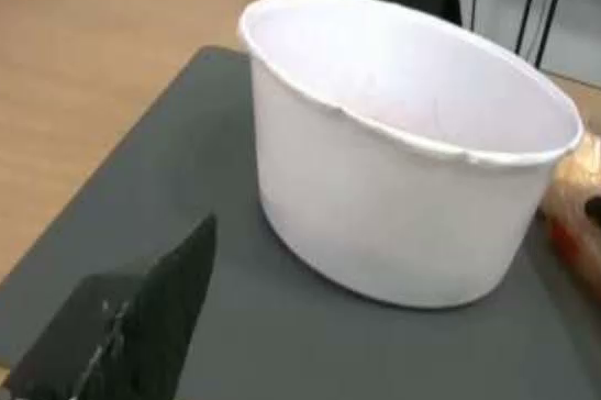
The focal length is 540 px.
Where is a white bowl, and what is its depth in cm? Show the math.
Pixel: (410, 201)
Opposite edges: (252, 74), (528, 224)
Apparent size = sqrt((528 - 252)**2 + (224 - 74)**2) = 314 px
True size ~ 17.8 cm
Distance = focal length * true size / apparent size = 540 * 17.8 / 314 = 30.6 cm
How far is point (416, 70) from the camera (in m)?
0.45
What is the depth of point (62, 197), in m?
0.33
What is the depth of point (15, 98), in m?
0.40
